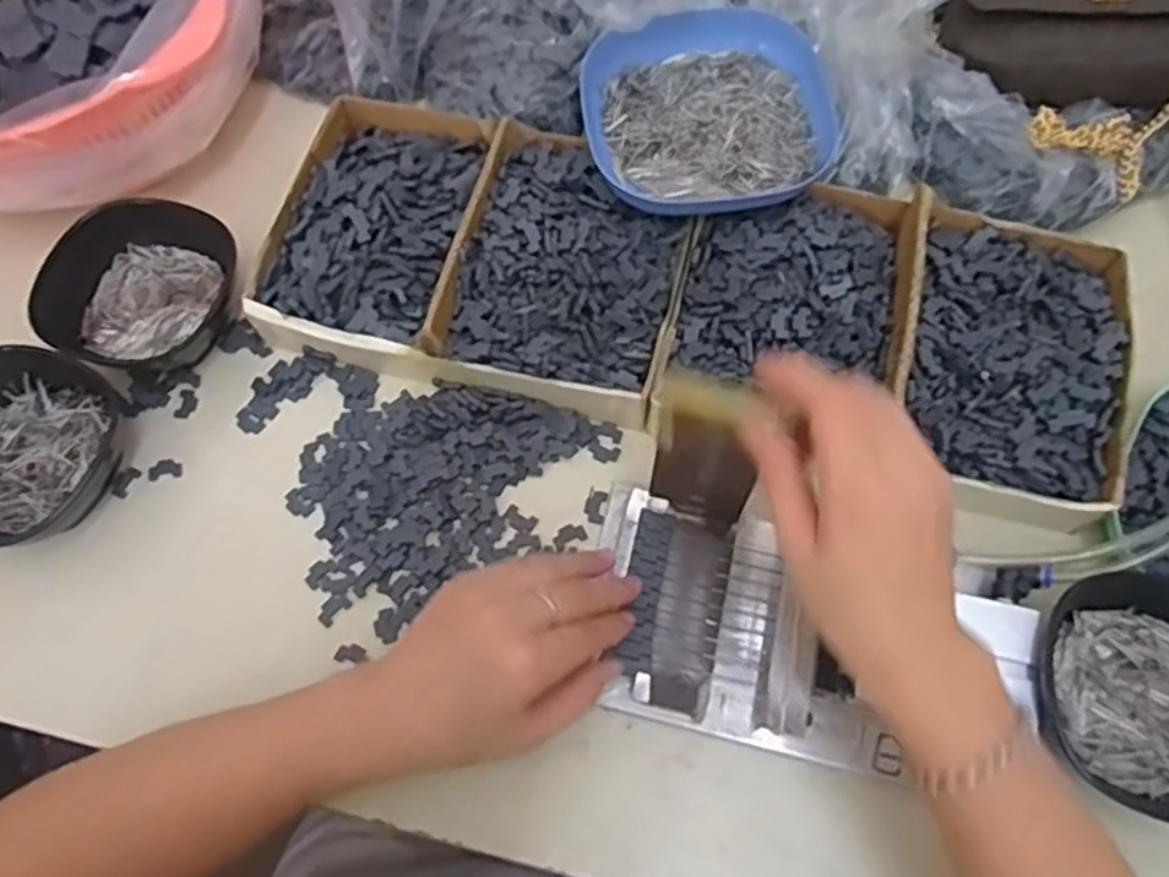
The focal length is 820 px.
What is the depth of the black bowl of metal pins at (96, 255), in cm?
49.3
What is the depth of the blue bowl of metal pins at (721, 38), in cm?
49.4
